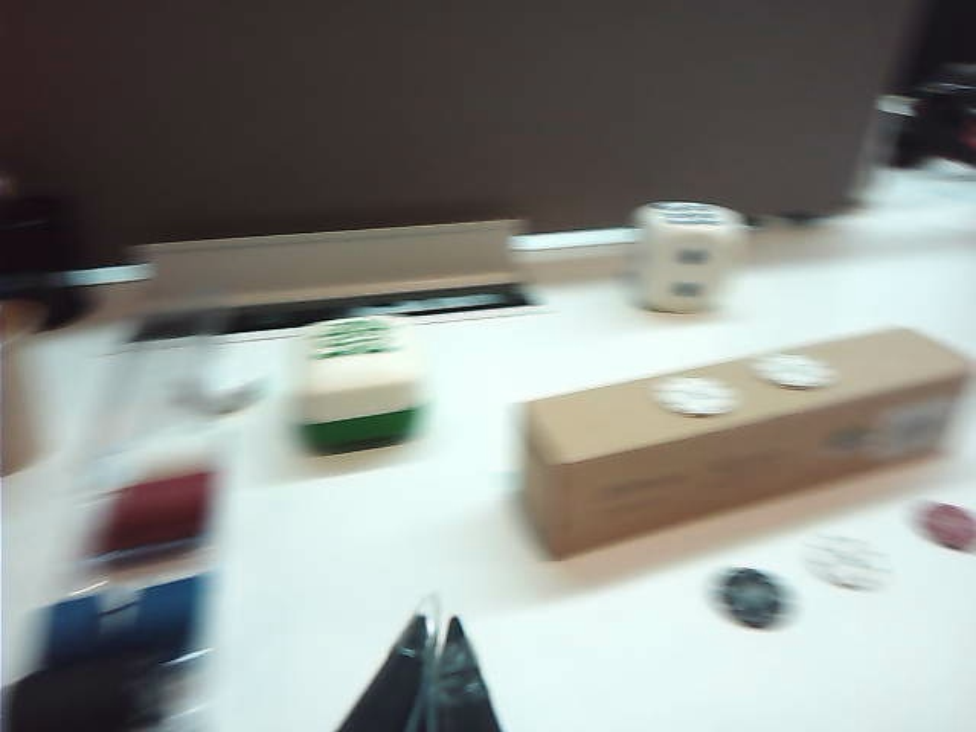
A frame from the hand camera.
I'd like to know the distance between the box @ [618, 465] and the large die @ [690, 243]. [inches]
12.3 inches
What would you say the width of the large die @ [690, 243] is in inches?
3.5 inches
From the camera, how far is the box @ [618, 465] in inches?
14.5 inches
